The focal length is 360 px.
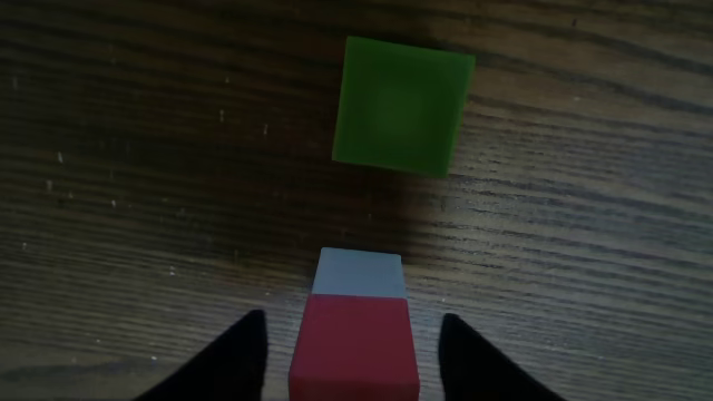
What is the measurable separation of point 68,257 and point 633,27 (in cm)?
18.3

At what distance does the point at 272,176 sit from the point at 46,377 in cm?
13.0

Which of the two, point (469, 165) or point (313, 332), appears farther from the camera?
point (469, 165)

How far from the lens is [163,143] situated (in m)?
0.107

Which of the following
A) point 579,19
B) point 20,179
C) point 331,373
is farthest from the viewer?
point 20,179

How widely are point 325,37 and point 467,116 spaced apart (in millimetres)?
44

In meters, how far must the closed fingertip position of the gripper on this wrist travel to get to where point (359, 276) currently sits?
0.016

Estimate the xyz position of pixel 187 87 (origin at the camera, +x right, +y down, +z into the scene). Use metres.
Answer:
(-0.045, -0.032, 0.101)

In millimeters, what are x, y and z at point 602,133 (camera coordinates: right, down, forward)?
(71, -19, 101)

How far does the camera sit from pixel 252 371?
0.295 feet

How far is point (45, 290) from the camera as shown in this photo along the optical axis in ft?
0.420

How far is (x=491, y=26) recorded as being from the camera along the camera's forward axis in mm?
92

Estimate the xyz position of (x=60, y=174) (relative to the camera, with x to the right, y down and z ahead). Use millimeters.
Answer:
(-90, -8, 112)

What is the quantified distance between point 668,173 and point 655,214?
13 mm

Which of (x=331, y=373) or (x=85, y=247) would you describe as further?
(x=85, y=247)

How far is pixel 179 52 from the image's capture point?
0.098 meters

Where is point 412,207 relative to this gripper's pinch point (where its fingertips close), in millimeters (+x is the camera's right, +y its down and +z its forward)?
(19, -34, 14)

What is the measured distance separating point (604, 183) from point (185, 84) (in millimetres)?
124

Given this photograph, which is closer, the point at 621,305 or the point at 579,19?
the point at 579,19

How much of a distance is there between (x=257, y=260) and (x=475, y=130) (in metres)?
0.079

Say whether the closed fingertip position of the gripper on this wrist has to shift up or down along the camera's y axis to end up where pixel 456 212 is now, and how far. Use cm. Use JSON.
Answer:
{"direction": "up", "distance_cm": 3.2}

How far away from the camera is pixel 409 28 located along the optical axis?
9.3 centimetres

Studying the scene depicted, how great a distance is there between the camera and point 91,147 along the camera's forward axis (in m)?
0.108

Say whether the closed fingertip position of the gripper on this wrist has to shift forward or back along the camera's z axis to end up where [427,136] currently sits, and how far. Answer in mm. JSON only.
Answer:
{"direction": "back", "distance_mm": 20}

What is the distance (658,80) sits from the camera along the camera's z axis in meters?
0.095

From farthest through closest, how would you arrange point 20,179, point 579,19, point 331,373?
point 20,179, point 579,19, point 331,373

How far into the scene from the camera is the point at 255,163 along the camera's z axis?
4.25 inches
